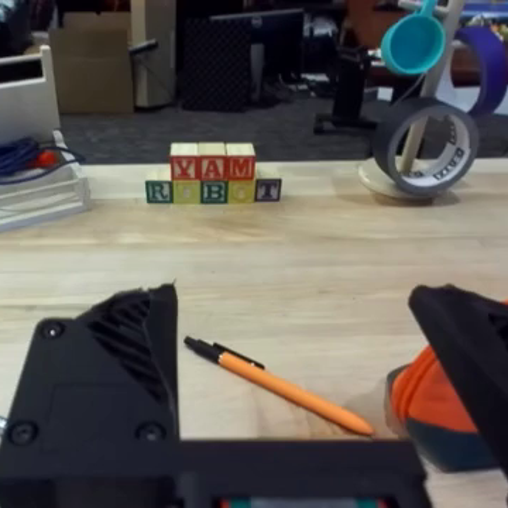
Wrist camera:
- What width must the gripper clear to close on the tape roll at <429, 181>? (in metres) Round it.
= 0.10
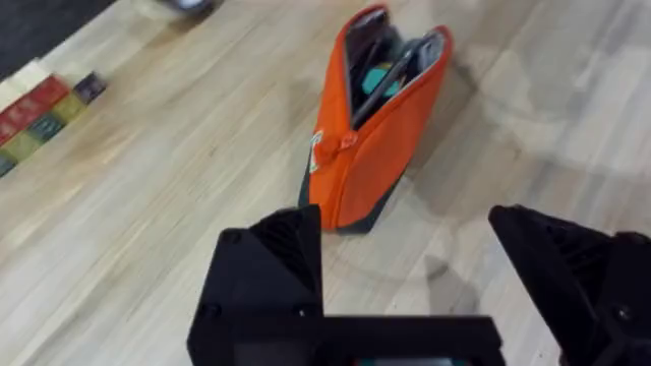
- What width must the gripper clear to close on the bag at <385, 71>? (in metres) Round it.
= 0.10
